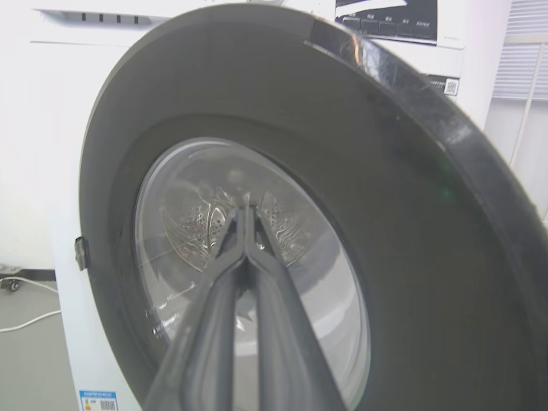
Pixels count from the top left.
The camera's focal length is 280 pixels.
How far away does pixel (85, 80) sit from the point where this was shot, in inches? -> 13.5 in.
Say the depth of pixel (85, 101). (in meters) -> Close to 0.348 m.
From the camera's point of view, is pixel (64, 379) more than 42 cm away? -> yes
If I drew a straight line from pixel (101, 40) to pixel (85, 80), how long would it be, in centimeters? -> Somewhere around 5.5 cm.
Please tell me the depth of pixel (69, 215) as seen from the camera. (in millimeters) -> Approximately 384 mm.
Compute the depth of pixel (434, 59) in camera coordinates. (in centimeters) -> The depth is 41.9 cm.
